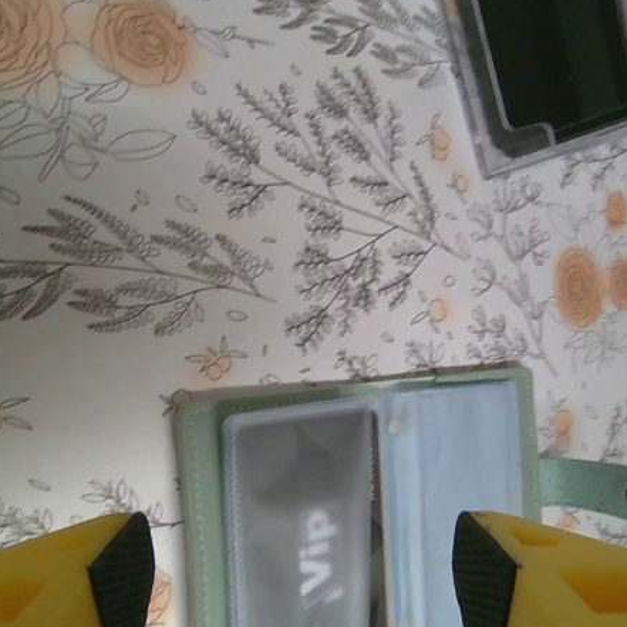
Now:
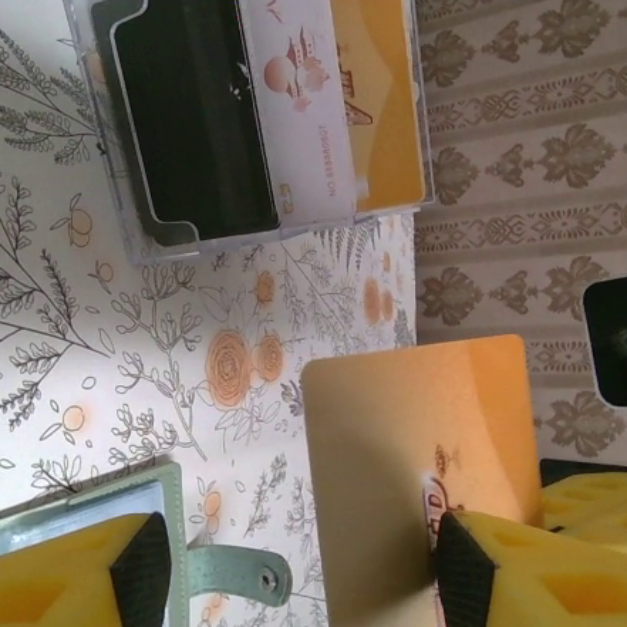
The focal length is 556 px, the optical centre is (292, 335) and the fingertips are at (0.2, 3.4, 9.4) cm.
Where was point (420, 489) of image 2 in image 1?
out of view
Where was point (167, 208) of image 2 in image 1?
[519, 111]
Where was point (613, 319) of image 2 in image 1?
out of view
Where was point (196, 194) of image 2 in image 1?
[550, 89]
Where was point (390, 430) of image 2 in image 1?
out of view
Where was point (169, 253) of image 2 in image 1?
[519, 165]
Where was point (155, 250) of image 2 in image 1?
[505, 163]
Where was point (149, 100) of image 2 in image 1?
[501, 10]
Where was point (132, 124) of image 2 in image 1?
[485, 40]
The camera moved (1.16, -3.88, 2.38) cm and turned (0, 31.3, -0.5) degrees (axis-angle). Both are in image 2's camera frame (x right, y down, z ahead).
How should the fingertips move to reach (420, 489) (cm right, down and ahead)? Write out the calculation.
In image 1: out of view, so can't triangulate
Depth by eye ≈ 9.4 cm
Right of the camera = (x - centre x) × depth / focal length = (420 - 292) × 9.4 / 556 = 2.2 cm
Down from the camera = (y - centre y) × depth / focal length = (489 - 335) × 9.4 / 556 = 2.6 cm
Offset = (right, down, depth) - fingertips = (2.2, 2.6, 9.4) - (0.2, 3.4, 9.4) = (2.0, -0.8, 0.0) cm
Between the fingers? maybe
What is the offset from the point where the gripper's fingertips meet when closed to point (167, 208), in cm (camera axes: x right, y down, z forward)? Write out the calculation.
In image 1: (519, 111)
Lens distortion: small
With the camera's turn undone = (519, 111) rotated by (0, -31.3, 0.5) degrees = (205, 126)
Shift in y = 126 - 208 = -82 px
Pixels from centre = 126 - 335 = -209 px
Depth = (focal length × move down - pixels from centre × move ahead) / shift = (556 × (-3.88) - (-209) × 2.38) / (-82) = (-2157.28 - (-497.42)) / (-82) = -1659.86 / (-82) = 20.2 cm
Right of the camera = (x - centre x) × depth / focal length = (167 - 292) × 20.2 / 556 = -4.5 cm
Down from the camera = (y - centre y) × depth / focal length = (208 - 335) × 20.2 / 556 = -4.6 cm
Offset = (right, down, depth) - fingertips = (-4.5, -4.6, 20.2) - (0.2, 3.4, 9.4) = (-4.7, -8.0, 10.8) cm
Between the fingers? no
